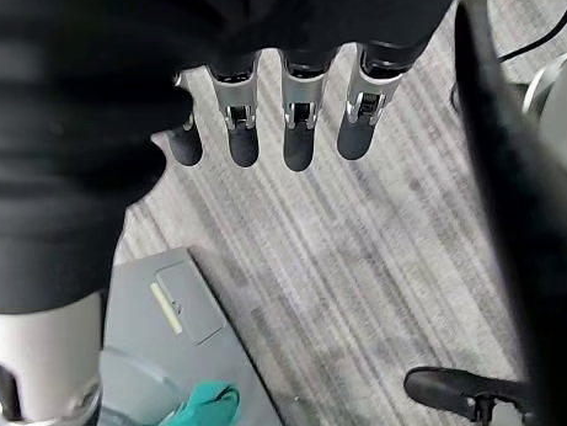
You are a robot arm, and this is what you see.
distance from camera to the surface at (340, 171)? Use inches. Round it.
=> Close to 23 in.
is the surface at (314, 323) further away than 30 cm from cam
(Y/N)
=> Y
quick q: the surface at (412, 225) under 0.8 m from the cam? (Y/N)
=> Y
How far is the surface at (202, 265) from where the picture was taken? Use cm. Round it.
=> Somewhere near 70 cm.
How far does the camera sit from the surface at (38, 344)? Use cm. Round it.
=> Looks like 7 cm.
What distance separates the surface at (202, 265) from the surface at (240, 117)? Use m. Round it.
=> I get 0.57 m.
